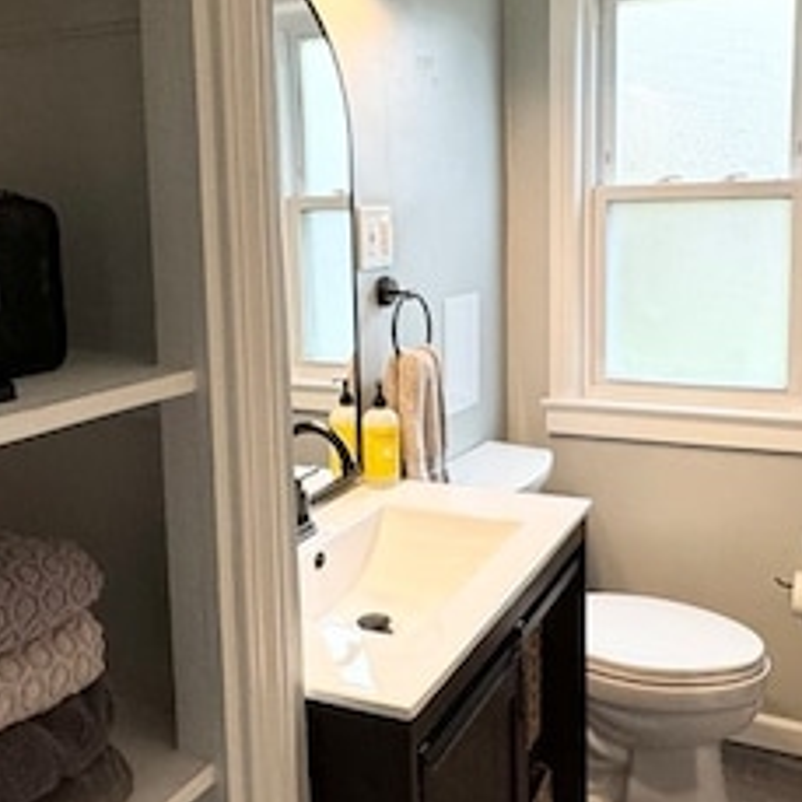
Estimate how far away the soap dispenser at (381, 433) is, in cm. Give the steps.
Edge pixels: (378, 384), (378, 482)
True size ≈ 19.8 cm
Size in the image = 482 − 384 = 98 px
Focal length ≈ 890 px
Depth = focal length × true size / size in the image = 890 × 19.8 / 98 = 179.8 cm
